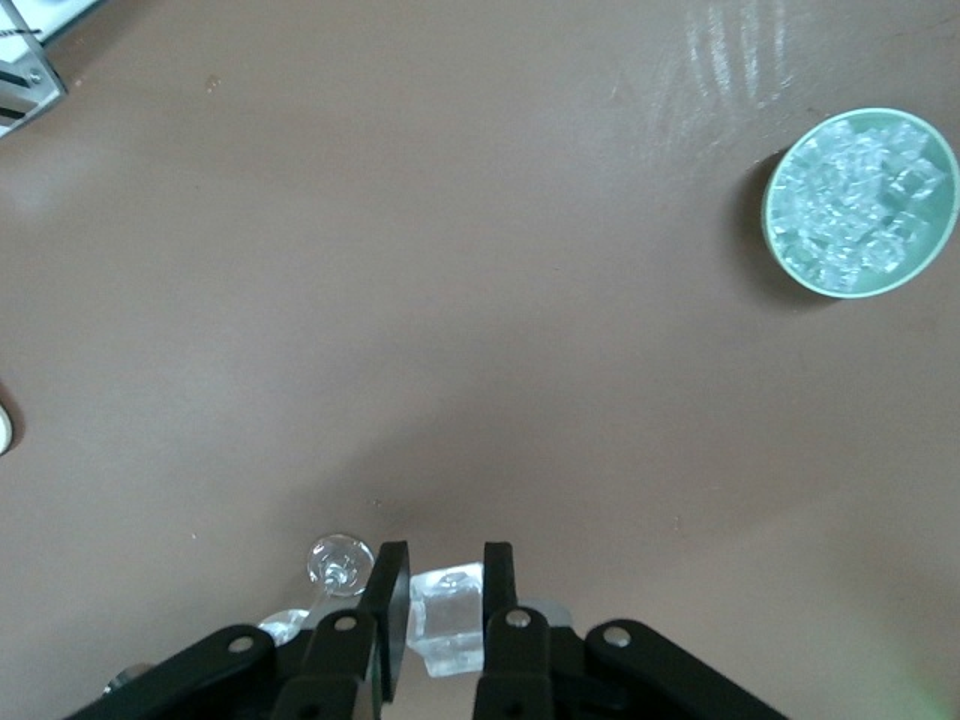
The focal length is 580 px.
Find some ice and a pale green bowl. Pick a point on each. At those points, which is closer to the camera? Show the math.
Ice: at (444, 630), depth ≈ 16.6 cm
Pale green bowl: at (875, 285), depth ≈ 43.8 cm
Compare the depths: 16.6 < 43.8
Closer to the camera: ice
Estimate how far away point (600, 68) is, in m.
0.463
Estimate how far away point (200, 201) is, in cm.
51.2
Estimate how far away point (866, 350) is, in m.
0.494
